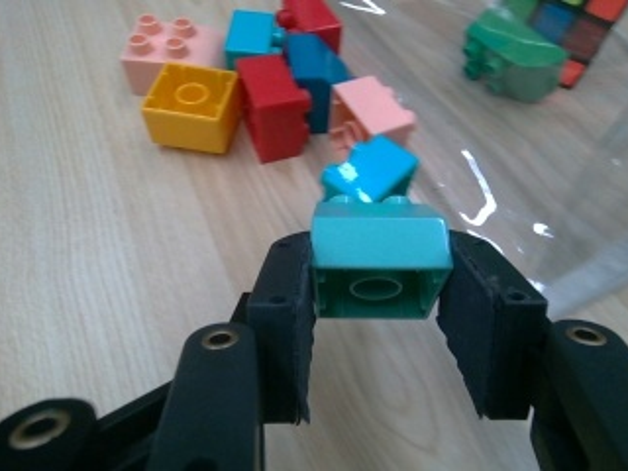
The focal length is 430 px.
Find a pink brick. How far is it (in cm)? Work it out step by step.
Pixel: (179, 42)
Endpoints: (123, 61), (214, 30)
Span in pixels = √((214 - 123)² + (61 - 30)²) = 96 px
Actual span ≈ 4.4 cm
Depth = focal length × actual span / span in pixels = 430 × 4.4 / 96 = 19.7 cm
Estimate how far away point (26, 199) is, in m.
0.166
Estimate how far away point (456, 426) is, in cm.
13.7
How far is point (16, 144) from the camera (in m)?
0.181
